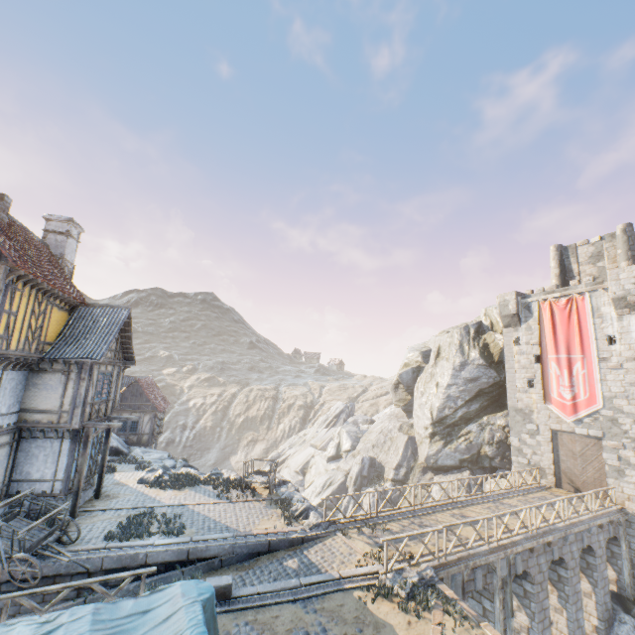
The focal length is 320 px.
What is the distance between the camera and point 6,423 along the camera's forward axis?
512 inches

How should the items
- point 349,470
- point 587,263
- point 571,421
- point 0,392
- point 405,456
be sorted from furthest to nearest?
point 349,470, point 405,456, point 587,263, point 571,421, point 0,392

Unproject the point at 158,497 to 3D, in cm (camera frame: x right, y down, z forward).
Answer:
(-858, 970, 1711)

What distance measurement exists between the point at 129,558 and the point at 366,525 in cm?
967

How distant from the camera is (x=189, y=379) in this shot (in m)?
76.8

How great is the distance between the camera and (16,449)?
13.9 meters

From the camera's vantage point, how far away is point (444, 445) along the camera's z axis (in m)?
30.3

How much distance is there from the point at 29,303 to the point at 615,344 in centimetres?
3186

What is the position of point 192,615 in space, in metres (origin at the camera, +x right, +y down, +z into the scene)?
(-1.83, 4.38, 4.66)

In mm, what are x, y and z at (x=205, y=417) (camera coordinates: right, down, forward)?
(-21061, 18814, 59906)

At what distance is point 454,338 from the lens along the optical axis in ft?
108

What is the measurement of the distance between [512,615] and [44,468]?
21.1m

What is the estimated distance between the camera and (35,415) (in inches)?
547

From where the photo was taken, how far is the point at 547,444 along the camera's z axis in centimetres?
2319

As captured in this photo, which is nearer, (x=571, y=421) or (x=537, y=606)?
(x=537, y=606)

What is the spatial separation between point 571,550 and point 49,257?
3052cm

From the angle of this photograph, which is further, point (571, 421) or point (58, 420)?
point (571, 421)

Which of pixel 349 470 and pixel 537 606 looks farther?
pixel 349 470

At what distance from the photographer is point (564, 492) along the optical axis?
21.5m

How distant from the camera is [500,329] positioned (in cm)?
3106

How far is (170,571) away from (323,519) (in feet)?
21.1

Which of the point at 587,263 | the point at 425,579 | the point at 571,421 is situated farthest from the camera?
the point at 587,263

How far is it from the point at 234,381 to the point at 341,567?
71.5m
